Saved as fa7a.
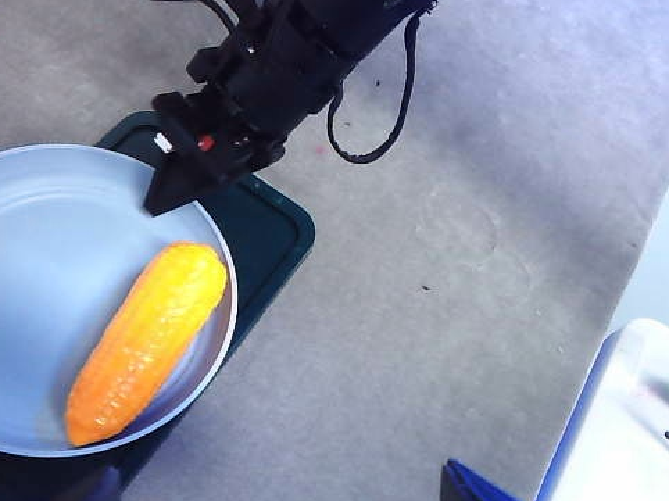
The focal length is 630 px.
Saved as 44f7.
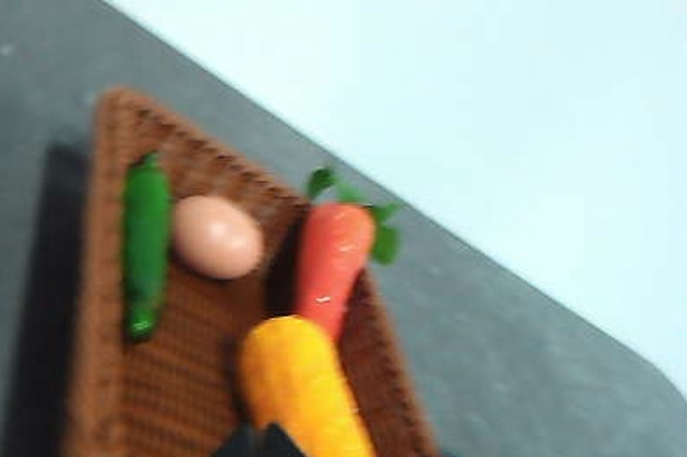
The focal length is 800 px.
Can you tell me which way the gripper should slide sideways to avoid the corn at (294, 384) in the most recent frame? left
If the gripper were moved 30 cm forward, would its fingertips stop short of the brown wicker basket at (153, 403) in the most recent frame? nope
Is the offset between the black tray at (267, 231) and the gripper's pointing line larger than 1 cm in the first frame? yep
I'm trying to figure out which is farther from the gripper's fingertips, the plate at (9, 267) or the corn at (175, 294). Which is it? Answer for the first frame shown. the plate
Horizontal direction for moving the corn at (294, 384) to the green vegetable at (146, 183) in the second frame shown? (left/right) left
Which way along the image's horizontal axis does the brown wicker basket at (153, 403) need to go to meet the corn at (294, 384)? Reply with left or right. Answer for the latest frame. right
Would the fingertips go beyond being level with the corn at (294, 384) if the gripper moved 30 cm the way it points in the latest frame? yep
